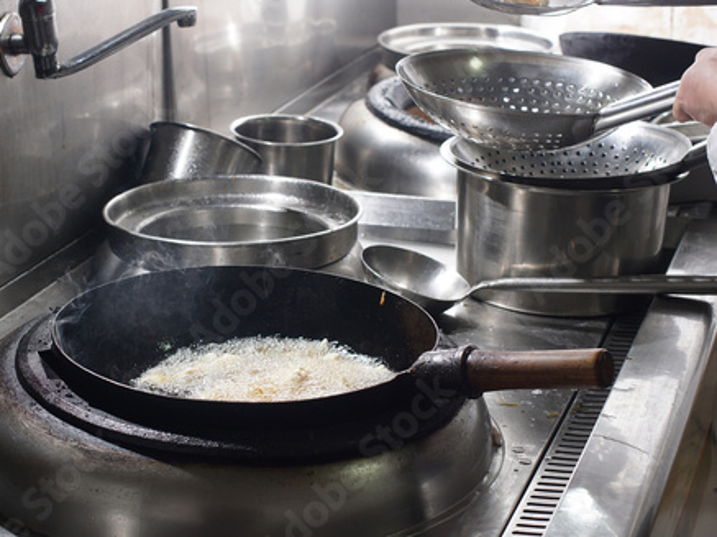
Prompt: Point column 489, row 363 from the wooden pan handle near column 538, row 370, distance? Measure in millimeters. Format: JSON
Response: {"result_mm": 45}

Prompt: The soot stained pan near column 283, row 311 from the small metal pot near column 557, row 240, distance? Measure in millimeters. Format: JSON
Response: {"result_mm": 333}

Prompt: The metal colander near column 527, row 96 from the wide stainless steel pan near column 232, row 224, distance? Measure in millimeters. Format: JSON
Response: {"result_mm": 381}

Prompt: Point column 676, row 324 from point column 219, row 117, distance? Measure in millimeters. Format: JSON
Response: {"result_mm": 815}

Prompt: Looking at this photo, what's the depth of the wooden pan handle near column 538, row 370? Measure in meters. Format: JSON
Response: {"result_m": 1.262}

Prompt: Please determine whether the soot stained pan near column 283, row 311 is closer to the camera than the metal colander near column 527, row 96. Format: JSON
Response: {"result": true}

